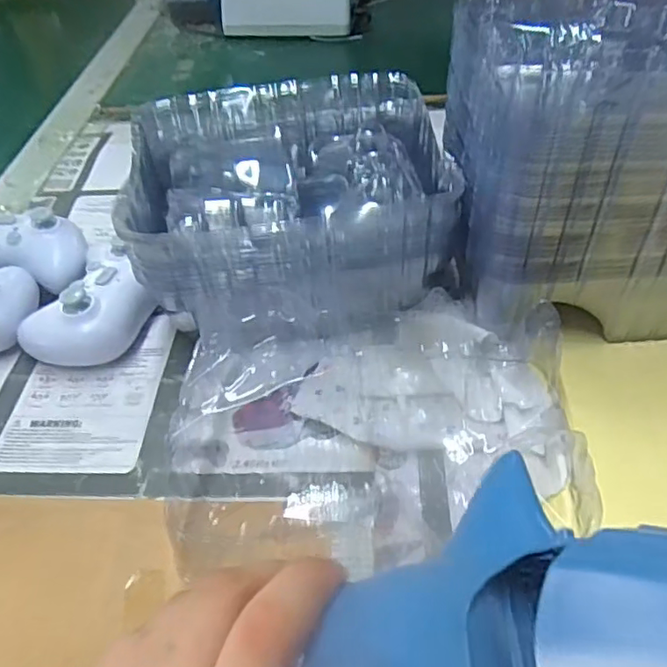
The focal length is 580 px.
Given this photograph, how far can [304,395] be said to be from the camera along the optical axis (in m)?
0.36

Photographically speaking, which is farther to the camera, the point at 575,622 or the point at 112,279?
the point at 112,279

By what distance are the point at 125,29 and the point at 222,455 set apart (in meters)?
0.74

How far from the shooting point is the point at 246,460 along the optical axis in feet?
1.11

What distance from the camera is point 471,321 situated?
37.8cm

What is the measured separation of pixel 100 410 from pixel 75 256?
0.14 meters

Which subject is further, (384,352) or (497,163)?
(384,352)

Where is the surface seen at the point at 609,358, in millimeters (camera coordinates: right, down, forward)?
(177, 16, 374)

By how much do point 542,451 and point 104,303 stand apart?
0.28 meters

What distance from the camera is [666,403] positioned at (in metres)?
0.35

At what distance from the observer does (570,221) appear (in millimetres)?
304

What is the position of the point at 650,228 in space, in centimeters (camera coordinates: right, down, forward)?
(16.7, -5.5, 30.7)

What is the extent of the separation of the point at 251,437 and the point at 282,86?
262 mm

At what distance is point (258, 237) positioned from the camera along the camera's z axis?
14.51 inches

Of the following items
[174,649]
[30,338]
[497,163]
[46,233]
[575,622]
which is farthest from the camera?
[46,233]

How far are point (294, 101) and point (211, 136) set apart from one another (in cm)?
6.8

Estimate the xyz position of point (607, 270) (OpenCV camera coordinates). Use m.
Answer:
(0.155, -0.036, 0.331)

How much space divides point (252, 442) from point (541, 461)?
16.3 centimetres

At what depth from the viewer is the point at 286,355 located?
0.38 meters

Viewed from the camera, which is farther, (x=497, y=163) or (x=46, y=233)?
(x=46, y=233)

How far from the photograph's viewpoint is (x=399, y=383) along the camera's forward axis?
35.9 cm

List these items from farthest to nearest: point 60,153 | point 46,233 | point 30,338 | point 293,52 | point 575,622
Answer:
point 293,52 → point 60,153 → point 46,233 → point 30,338 → point 575,622

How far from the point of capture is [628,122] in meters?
0.26
